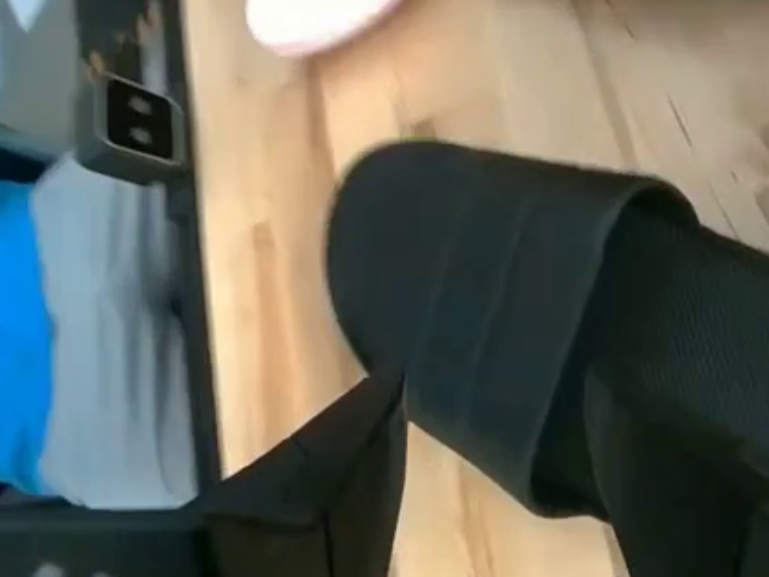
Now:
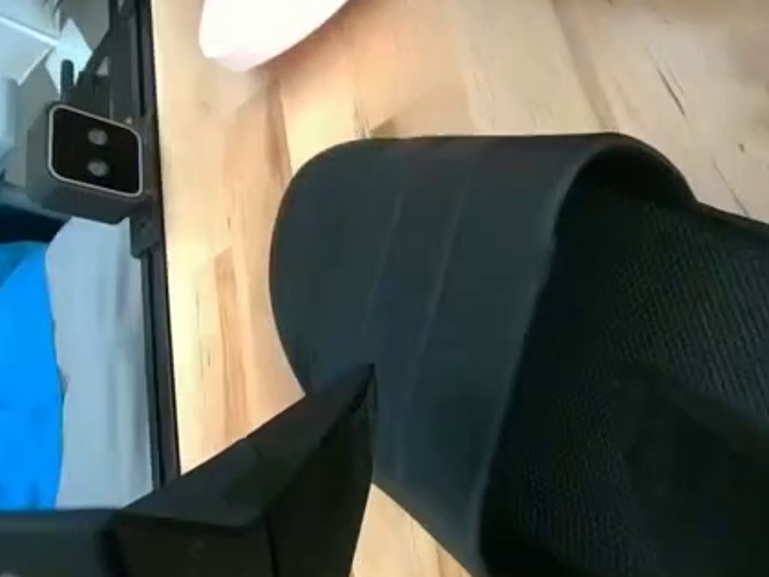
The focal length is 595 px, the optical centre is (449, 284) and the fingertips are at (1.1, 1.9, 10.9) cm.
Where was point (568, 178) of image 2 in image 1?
[617, 211]
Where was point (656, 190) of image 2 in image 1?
[676, 216]
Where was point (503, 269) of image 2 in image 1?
[561, 277]
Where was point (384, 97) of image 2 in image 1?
[424, 98]
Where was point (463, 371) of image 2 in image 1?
[525, 352]
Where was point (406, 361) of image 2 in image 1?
[470, 343]
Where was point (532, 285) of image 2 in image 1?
[584, 294]
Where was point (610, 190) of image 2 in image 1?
[636, 212]
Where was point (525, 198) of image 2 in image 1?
[581, 223]
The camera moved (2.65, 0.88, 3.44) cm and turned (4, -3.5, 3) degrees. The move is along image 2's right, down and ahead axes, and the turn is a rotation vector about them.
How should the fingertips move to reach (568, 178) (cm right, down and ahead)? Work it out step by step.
Same point in image 1: (617, 211)
Lens distortion: small
Without the rotation = (617, 211) rotated by (-4, 3.5, -3) degrees = (653, 242)
Shift in x = 653 - 568 = 85 px
Pixels from centre = 653 - 449 = 204 px
Depth = (focal length * move right - pixels from centre * move ahead) / shift = (595 * 2.65 - 204 * 3.44) / 85 = (1576.75 - 701.76) / 85 = 874.99 / 85 = 10.3 cm
Right of the camera = (x - centre x) * depth / focal length = (568 - 449) * 10.3 / 595 = 2.1 cm
Down from the camera = (y - centre y) * depth / focal length = (178 - 284) * 10.3 / 595 = -1.8 cm
Offset = (right, down, depth) - fingertips = (2.1, -1.8, 10.3) - (1.1, 1.9, 10.9) = (1.0, -3.7, -0.6) cm
Would closing now pinch that exact spot? no
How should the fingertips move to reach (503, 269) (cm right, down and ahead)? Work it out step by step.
Same point in image 1: (561, 277)
Lens distortion: small
Without the rotation = (561, 277) rotated by (-4, 3.5, -3) degrees = (600, 312)
Shift in x = 600 - 503 = 97 px
Pixels from centre = 600 - 449 = 151 px
Depth = (focal length * move right - pixels from centre * move ahead) / shift = (595 * 2.65 - 151 * 3.44) / 97 = (1576.75 - 519.44) / 97 = 1057.31 / 97 = 10.9 cm
Right of the camera = (x - centre x) * depth / focal length = (503 - 449) * 10.9 / 595 = 1.0 cm
Down from the camera = (y - centre y) * depth / focal length = (269 - 284) * 10.9 / 595 = -0.3 cm
Offset = (right, down, depth) - fingertips = (1.0, -0.3, 10.9) - (1.1, 1.9, 10.9) = (-0.1, -2.2, 0.0) cm
Would closing now pinch that exact spot? no
